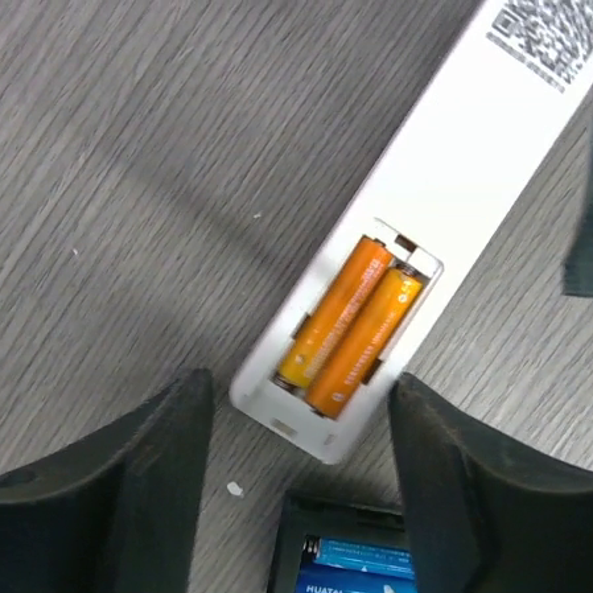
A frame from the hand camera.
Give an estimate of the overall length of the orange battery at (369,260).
1.8 in
